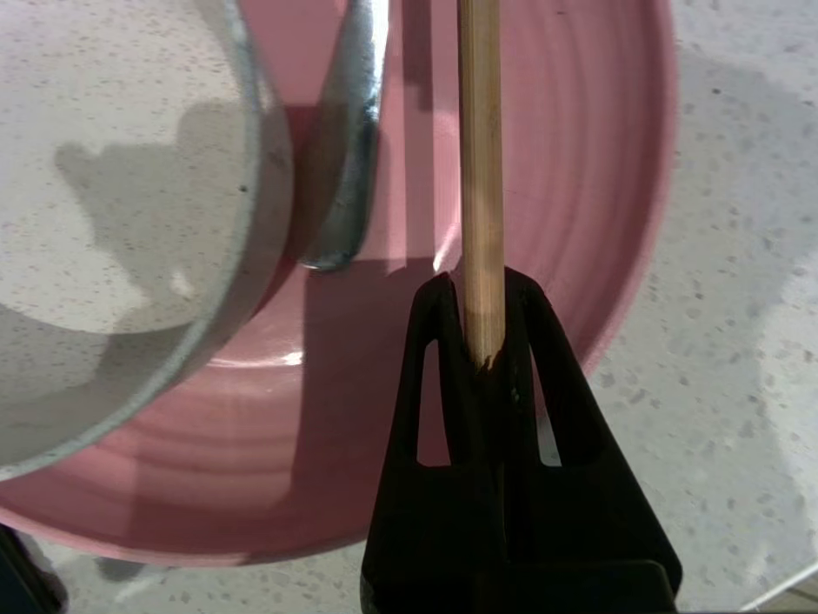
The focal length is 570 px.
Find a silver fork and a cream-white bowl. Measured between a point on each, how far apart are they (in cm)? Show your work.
Silver fork: at (349, 156), depth ≈ 14.0 cm
Cream-white bowl: at (49, 218), depth ≈ 14.5 cm
Gap in the image plane ≈ 7.9 cm
Depth gap = 14.5 - 14.0 = 0.5 cm
Total distance = sqrt(gap in the image plane^2 + depth gap^2) = sqrt(7.9^2 + 0.5^2) = 7.9 cm
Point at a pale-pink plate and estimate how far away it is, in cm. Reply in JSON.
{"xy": [590, 173], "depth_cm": 13.8}
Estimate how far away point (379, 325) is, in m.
0.151
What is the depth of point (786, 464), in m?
0.169
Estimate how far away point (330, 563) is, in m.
0.167
